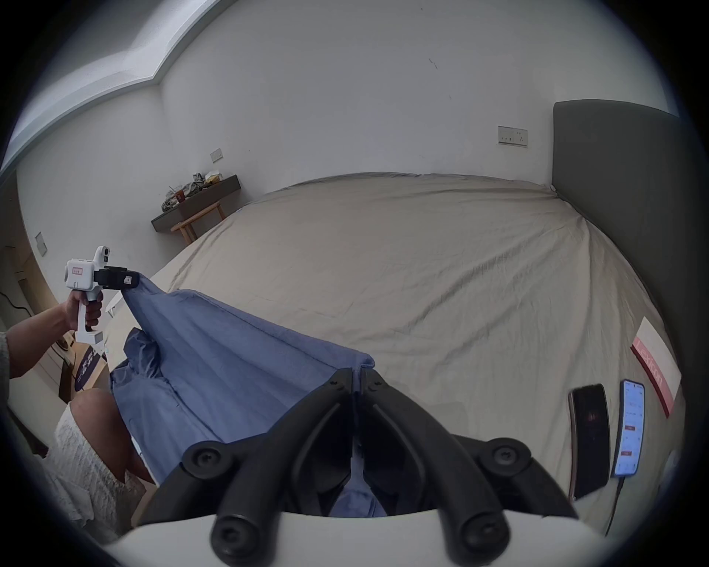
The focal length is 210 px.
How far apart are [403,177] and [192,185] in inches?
69.65

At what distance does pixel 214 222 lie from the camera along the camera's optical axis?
1.49 metres

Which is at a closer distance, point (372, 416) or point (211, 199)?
point (372, 416)

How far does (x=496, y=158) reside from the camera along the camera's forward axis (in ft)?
2.71

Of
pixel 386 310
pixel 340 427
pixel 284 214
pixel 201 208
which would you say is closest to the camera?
pixel 340 427

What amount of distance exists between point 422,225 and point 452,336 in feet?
1.21

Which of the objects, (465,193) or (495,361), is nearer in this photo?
(495,361)

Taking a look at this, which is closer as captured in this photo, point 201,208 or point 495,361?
point 495,361

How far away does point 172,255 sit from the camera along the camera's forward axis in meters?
1.74

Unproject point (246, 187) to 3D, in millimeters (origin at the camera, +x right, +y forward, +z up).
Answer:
(-924, 1539, 830)

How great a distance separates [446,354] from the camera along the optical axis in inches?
10.30

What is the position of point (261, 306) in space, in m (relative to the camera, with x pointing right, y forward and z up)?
(-0.195, 0.416, -0.049)

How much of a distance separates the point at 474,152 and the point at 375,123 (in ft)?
1.85

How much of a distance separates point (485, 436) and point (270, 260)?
0.61 meters

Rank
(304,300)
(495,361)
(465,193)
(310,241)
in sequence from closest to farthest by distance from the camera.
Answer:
(495,361)
(304,300)
(310,241)
(465,193)

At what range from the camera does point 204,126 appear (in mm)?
1202

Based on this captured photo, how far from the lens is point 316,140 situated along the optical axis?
3.682 ft

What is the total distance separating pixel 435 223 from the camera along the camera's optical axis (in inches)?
21.61

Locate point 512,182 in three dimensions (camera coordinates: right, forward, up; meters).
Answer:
(0.808, 0.789, 0.515)

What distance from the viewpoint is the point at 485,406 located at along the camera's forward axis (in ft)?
0.63

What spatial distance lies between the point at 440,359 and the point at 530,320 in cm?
17.4

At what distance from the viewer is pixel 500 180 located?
2.707 feet

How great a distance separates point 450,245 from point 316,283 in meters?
0.32
